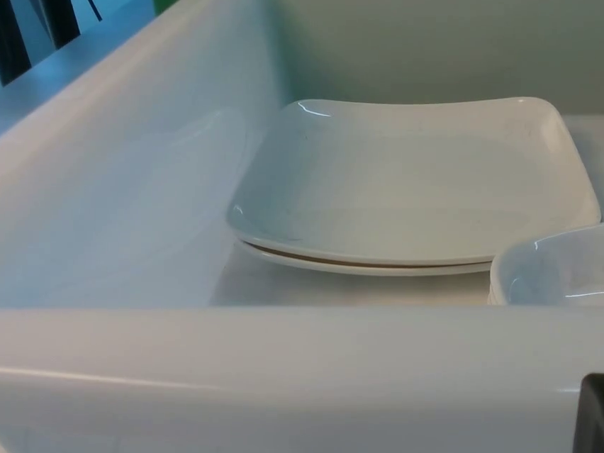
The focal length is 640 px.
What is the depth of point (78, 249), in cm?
26.3
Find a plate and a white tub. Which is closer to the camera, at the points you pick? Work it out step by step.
Plate: at (414, 185), depth ≈ 47.0 cm
White tub: at (159, 394), depth ≈ 12.5 cm
Comparison: 12.5 < 47.0
Closer: white tub
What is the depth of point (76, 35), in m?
1.032
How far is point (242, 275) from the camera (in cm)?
39.9
